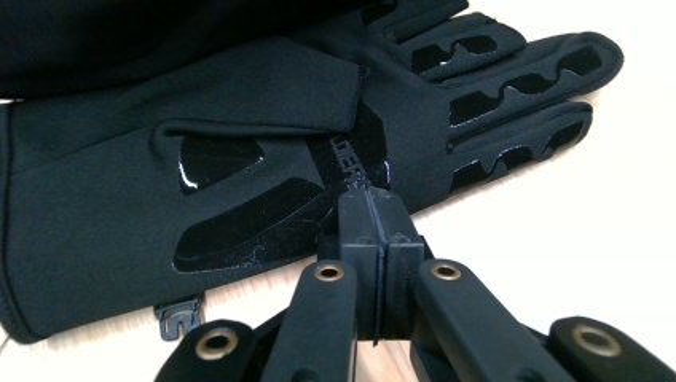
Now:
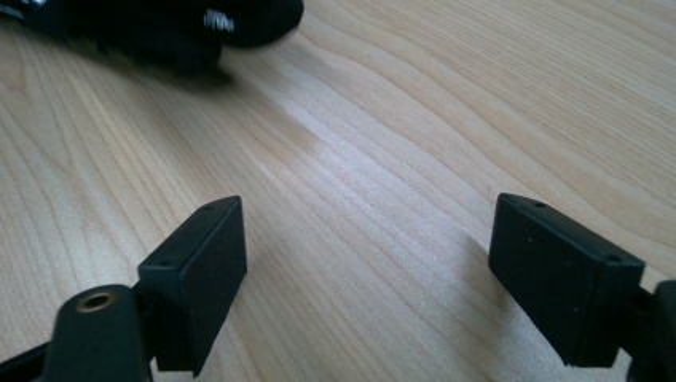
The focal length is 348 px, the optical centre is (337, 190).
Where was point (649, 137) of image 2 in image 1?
out of view
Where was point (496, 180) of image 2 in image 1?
out of view
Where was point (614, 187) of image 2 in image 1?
out of view
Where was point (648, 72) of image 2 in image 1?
out of view
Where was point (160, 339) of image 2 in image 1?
on the gripper
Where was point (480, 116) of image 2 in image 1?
out of view
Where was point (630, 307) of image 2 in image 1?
on the gripper
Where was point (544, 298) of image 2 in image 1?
on the gripper
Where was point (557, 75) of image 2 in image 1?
out of view
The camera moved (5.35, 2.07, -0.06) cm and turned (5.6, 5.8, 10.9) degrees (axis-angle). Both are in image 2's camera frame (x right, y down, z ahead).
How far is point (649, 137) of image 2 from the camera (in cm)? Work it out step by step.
Same point in image 1: out of view, so can't triangulate
Depth by eye ≈ 12.7 cm
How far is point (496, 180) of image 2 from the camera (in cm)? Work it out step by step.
Same point in image 1: out of view, so can't triangulate
Depth by eye ≈ 11.8 cm
